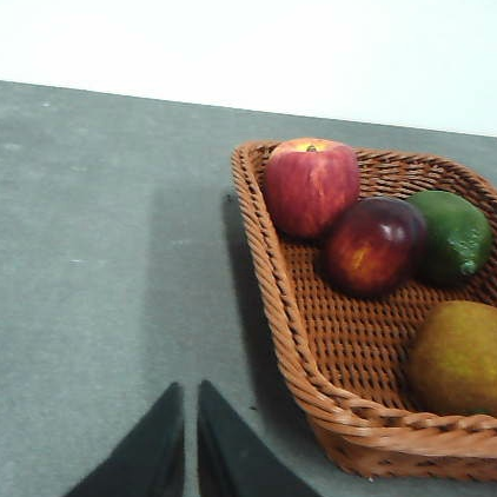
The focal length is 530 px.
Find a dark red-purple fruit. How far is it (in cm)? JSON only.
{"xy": [371, 246], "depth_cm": 32.0}
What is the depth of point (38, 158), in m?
0.499
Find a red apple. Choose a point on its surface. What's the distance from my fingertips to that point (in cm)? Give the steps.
Where the fingertips would meet: at (195, 397), depth: about 12.3 cm
Red apple: at (312, 184), depth: about 36.3 cm
Ahead = object depth - fingertip depth = 36.3 - 12.3 = 24.0 cm
Right of the fingertips: about 8.1 cm
Down from the fingertips: about -8.7 cm
Total distance = sqrt(ahead^2 + right^2 + down^2) = sqrt(24.0^2 + 8.1^2 + (-8.7)^2) = 26.8 cm
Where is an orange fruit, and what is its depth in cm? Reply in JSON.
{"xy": [476, 359], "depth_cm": 24.3}
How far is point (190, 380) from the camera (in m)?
0.282
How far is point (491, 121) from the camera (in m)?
0.730
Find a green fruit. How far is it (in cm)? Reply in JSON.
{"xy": [449, 234], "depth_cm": 34.3}
